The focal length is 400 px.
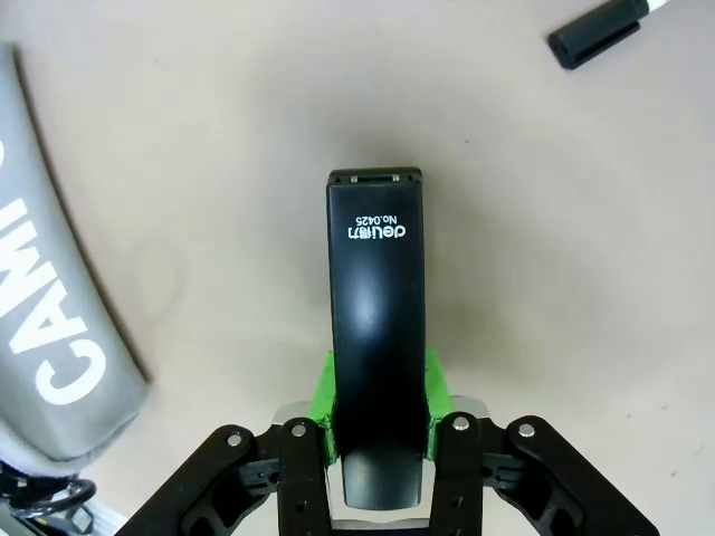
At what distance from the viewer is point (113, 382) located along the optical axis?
154 mm

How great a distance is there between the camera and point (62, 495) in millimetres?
122

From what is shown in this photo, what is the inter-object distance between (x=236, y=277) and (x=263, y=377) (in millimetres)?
48

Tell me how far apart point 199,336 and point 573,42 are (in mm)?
193

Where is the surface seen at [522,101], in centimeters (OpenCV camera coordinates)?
(6.0, -6.5, 13.2)

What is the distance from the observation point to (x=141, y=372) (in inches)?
7.08

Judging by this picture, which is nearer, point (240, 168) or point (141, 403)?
point (240, 168)

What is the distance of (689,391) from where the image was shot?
0.557 feet

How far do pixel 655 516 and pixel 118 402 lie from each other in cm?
36.1

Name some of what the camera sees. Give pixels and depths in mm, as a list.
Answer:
- black stapler (377, 324): 115 mm

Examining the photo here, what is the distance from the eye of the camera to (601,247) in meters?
0.148

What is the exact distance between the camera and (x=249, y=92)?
13.6 centimetres

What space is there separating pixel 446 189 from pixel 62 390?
177 millimetres

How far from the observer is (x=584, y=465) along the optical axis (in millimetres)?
81

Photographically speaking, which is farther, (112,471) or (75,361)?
(112,471)

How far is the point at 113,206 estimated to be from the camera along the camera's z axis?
152 millimetres

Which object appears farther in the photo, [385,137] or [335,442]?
[385,137]

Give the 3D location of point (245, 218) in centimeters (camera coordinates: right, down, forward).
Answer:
(-4.4, -2.3, 15.2)
